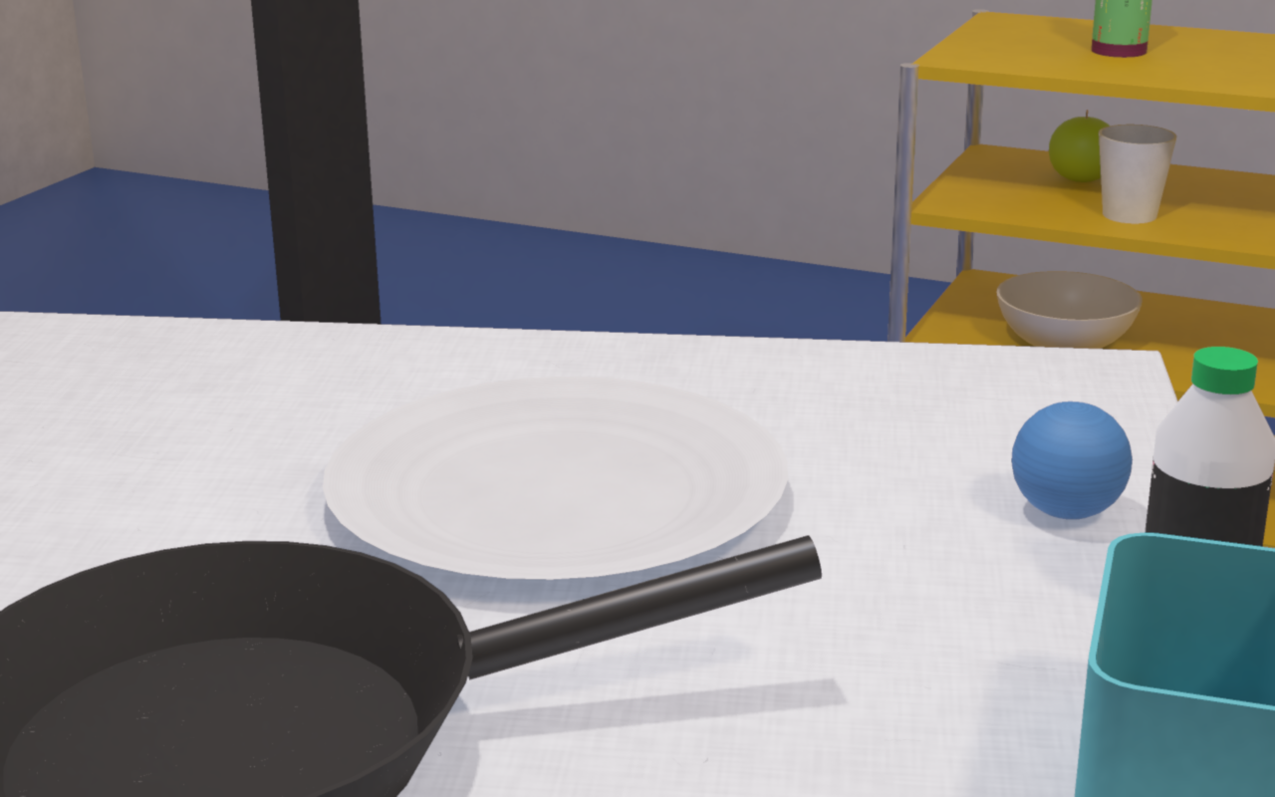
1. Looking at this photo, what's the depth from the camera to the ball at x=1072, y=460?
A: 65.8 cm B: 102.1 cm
B
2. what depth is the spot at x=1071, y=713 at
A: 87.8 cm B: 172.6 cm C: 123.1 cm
A
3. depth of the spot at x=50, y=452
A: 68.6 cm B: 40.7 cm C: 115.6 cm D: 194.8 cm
C
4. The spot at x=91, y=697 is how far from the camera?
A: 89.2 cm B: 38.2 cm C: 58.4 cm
A
